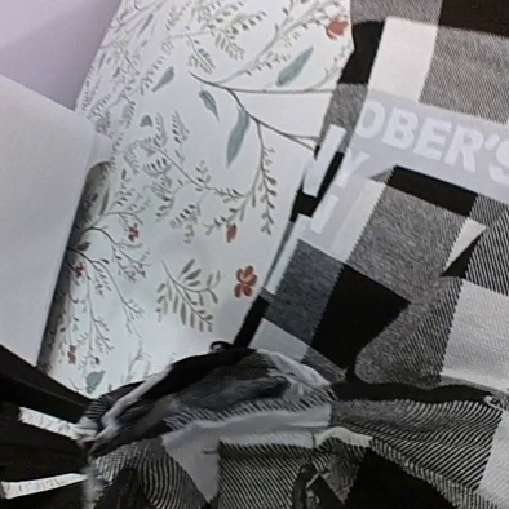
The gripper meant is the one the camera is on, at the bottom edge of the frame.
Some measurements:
1. How far must I push the gripper forward so the fingertips line up with the cloth @ (416, 177)? In cm, please.
8.5 cm
2. does the gripper need to shift left to line up with the cloth @ (416, 177)
(yes/no)
No
3. Given the wrist camera frame, should the end effector be moved up or down to point directly at the cloth @ (416, 177)?
Up
